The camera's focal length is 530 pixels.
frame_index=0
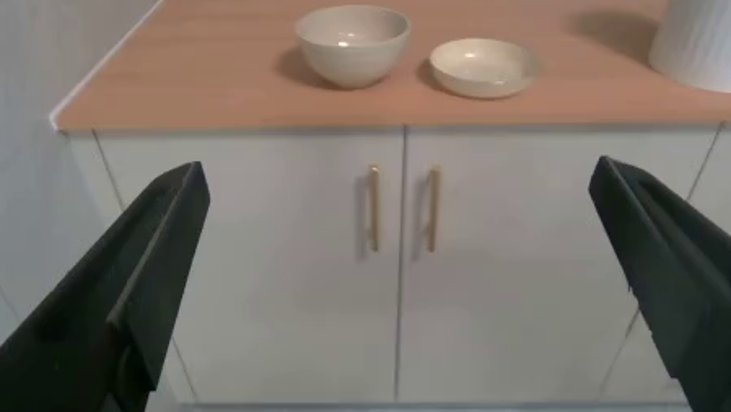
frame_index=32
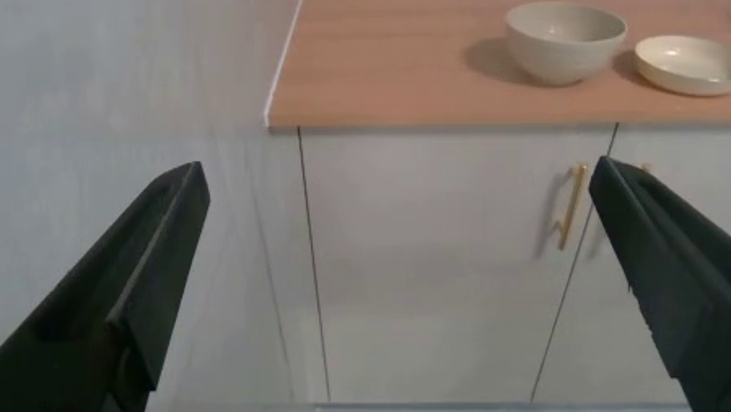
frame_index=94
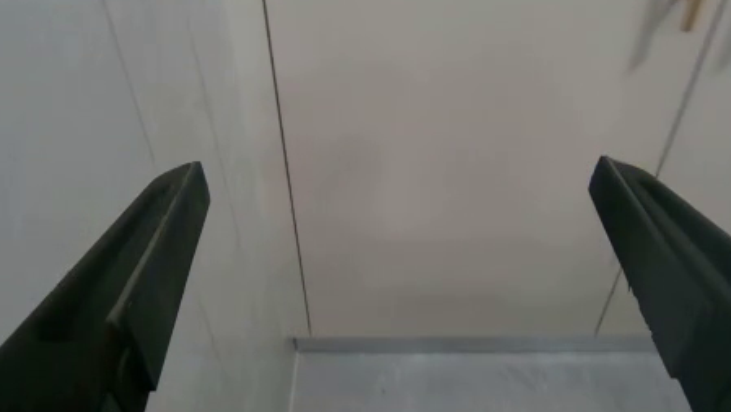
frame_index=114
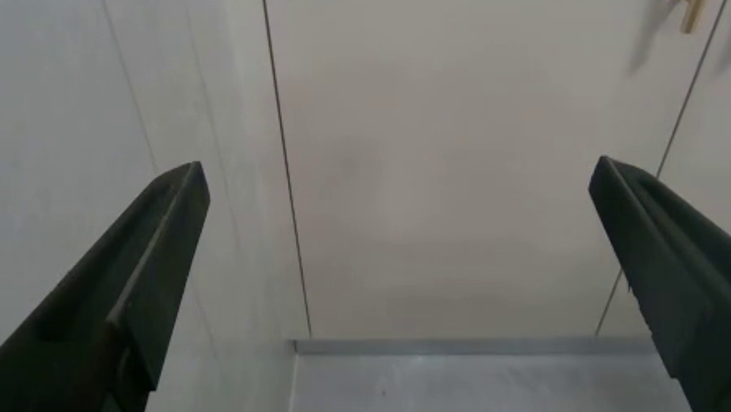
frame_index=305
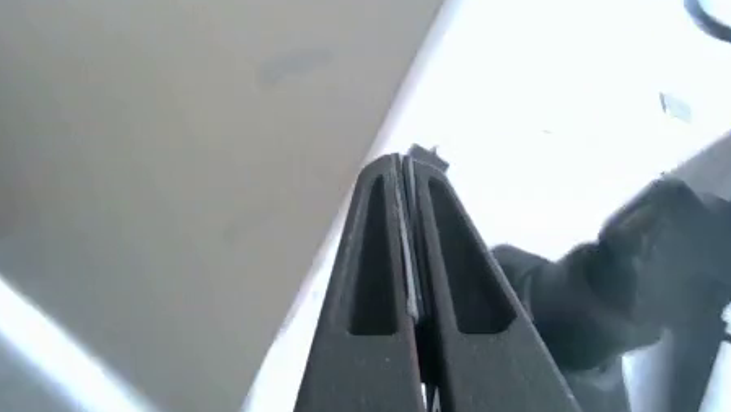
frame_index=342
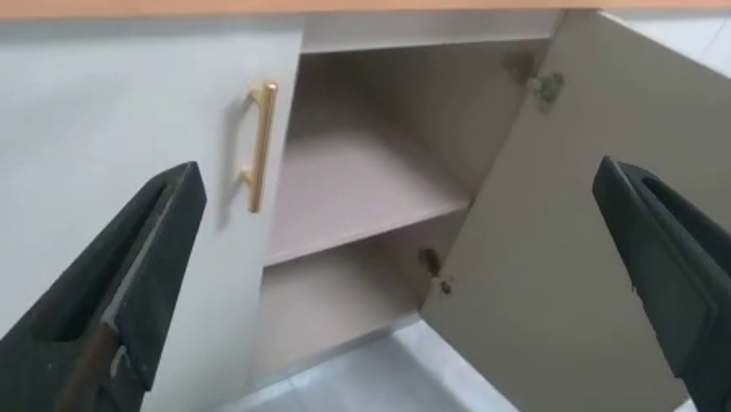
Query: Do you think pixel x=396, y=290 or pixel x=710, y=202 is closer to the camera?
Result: Pixel x=710, y=202
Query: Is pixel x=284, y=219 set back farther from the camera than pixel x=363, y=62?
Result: No
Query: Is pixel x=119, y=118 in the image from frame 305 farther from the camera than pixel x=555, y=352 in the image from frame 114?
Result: No
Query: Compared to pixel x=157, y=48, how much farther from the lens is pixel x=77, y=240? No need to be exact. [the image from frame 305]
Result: 7in
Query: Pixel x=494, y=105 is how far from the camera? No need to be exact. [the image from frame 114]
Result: 20in
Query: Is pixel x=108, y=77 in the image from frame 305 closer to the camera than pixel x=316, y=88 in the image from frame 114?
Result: Yes
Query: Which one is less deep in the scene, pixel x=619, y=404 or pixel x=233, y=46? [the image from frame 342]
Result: Pixel x=233, y=46
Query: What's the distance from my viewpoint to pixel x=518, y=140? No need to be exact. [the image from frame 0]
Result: 26in
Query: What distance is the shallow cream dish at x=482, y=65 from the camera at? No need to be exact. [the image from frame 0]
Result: 28in
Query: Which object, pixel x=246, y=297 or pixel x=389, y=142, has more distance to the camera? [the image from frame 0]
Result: Pixel x=246, y=297
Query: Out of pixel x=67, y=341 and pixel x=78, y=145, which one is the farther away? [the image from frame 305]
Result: Pixel x=67, y=341
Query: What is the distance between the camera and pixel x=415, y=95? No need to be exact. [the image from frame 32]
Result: 25in
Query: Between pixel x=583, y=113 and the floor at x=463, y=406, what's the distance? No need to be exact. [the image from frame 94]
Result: 18in
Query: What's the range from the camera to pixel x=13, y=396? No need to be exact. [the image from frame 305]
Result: 25in
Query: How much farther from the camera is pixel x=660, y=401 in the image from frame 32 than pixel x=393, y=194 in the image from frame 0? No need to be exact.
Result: 14in
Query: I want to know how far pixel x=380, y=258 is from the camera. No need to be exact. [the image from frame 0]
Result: 31in
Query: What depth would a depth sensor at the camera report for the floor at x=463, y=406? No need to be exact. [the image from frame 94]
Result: 31in
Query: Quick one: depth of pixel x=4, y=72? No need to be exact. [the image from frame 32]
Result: 7in
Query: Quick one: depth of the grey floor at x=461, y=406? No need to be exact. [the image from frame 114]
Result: 31in
